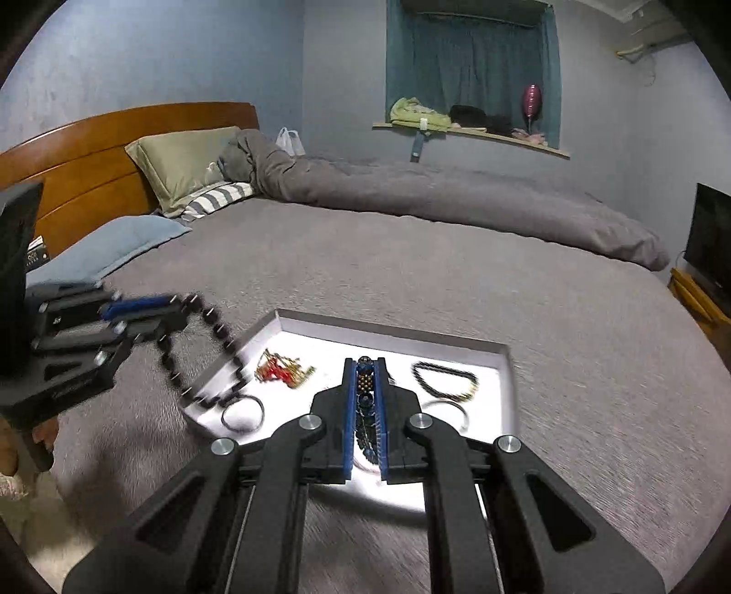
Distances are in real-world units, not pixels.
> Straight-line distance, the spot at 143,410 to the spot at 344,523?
I get 24.4 centimeters.
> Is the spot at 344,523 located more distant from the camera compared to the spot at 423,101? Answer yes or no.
No
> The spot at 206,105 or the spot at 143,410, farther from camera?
The more distant is the spot at 206,105.
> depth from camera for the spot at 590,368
27.0 centimeters.
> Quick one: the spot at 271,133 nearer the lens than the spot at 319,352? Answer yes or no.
No
